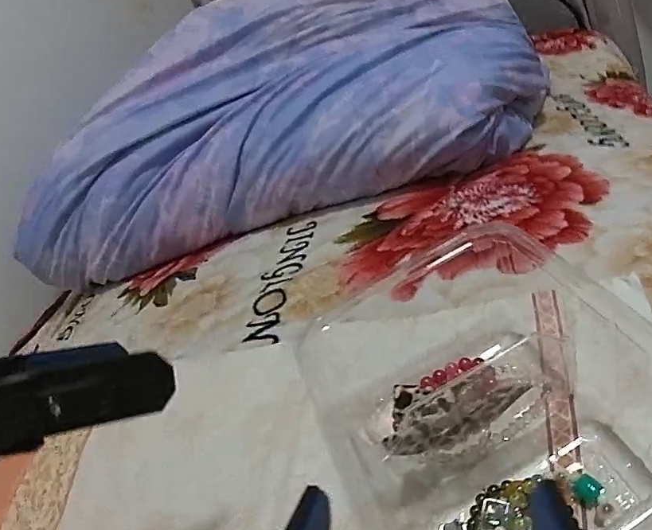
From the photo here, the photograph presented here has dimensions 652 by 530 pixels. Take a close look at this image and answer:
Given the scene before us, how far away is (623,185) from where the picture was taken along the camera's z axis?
0.45 m

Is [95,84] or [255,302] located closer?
[255,302]

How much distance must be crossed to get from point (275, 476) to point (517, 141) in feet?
1.60

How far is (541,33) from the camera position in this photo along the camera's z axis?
123.7 centimetres

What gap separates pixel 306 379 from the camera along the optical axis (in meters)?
0.38

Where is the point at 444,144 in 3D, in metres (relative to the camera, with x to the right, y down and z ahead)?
(0.127, -0.140, 0.534)

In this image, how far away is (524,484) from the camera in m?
0.21

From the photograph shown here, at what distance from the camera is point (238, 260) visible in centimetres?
64.7

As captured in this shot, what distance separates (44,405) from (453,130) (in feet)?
1.65

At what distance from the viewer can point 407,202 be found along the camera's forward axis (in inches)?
22.42

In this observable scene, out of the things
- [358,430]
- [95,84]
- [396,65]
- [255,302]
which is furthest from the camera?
[95,84]

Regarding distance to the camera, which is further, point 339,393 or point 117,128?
point 117,128

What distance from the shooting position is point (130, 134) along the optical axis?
29.58 inches

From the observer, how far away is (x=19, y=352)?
85.4cm

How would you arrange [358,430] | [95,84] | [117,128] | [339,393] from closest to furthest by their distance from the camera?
1. [358,430]
2. [339,393]
3. [117,128]
4. [95,84]

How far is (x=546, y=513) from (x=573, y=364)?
0.686ft

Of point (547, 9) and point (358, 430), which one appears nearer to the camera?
point (358, 430)

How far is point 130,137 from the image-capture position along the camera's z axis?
0.75 meters

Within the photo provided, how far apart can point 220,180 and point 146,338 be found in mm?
239

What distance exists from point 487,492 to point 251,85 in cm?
70.6

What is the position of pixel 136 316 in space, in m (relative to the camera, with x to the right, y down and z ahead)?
(-0.270, 0.059, 0.654)

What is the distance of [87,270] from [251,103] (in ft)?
1.25

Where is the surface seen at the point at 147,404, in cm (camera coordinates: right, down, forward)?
(-5.4, 3.8, 13.4)
